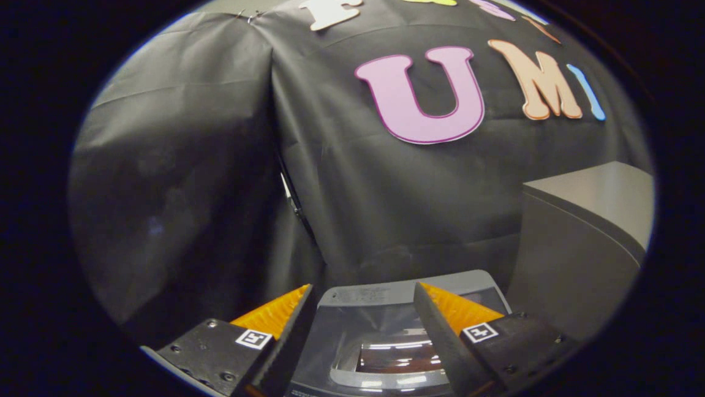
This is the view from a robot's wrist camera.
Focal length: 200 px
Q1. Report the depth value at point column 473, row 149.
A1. 13.9 inches

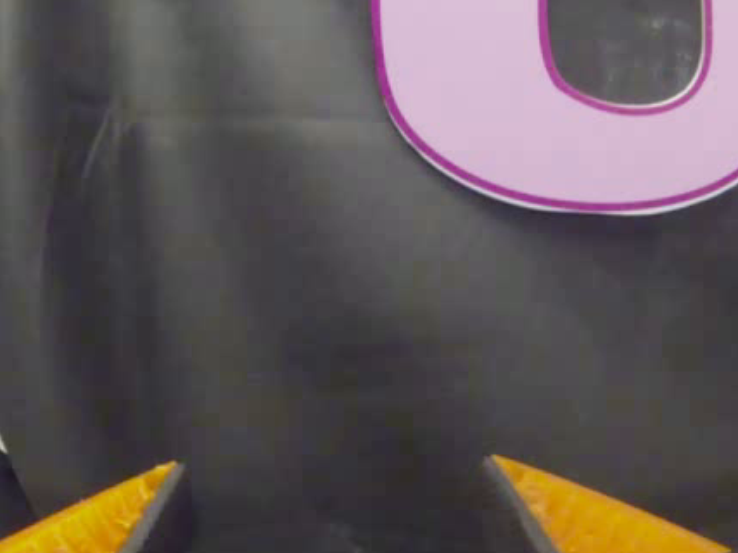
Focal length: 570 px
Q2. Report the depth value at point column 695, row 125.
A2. 11.3 inches

